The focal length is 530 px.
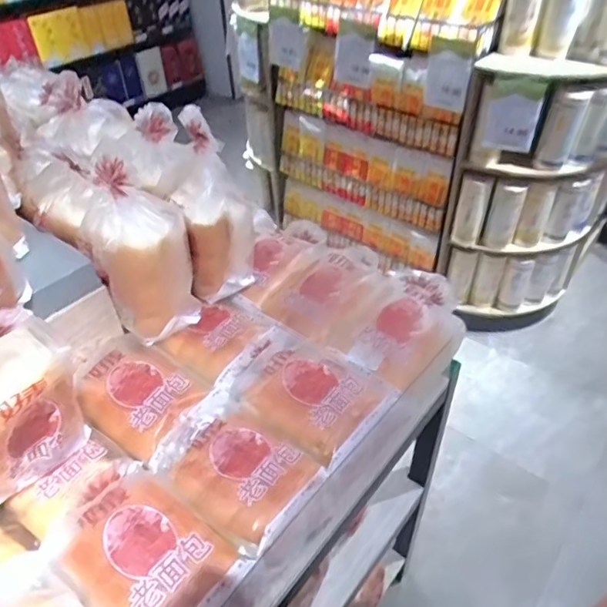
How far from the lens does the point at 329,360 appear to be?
2.393 ft

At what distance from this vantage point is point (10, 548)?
1.892ft

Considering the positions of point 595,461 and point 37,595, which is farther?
point 595,461

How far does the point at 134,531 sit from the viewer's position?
54.8 centimetres

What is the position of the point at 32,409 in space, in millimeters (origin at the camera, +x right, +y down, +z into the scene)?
(-284, 111, 551)

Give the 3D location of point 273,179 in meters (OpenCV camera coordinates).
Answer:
(-0.135, -0.547, 2.324)

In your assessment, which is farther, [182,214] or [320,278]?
[320,278]

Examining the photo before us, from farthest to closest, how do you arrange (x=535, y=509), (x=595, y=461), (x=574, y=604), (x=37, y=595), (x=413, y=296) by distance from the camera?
1. (x=595, y=461)
2. (x=535, y=509)
3. (x=574, y=604)
4. (x=413, y=296)
5. (x=37, y=595)

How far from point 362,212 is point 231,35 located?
95.2cm

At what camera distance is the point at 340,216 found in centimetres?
212.6

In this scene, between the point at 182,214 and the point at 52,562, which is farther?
the point at 182,214

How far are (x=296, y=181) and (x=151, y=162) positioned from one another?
136.8cm

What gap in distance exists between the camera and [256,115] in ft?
7.043

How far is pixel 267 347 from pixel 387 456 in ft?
0.754

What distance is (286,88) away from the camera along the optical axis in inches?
78.31

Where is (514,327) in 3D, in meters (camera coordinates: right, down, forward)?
(0.799, 0.092, 1.992)

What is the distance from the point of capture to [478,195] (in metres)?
1.698

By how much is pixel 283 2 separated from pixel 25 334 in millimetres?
1762

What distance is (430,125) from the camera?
5.431ft

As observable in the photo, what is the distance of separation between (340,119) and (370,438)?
1486 millimetres

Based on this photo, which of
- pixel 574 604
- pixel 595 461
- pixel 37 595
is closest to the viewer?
pixel 37 595

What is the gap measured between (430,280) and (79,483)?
1.833 ft

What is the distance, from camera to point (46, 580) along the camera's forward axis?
0.548 m
